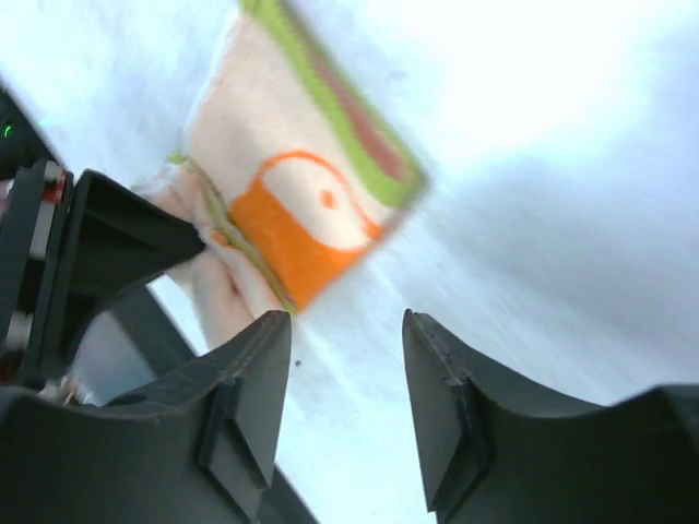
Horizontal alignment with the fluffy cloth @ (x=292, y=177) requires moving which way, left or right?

Left.

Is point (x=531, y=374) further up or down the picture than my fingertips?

Down.

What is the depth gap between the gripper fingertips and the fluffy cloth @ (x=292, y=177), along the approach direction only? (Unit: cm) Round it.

10 centimetres.

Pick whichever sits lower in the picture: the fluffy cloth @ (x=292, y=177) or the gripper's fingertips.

The gripper's fingertips.

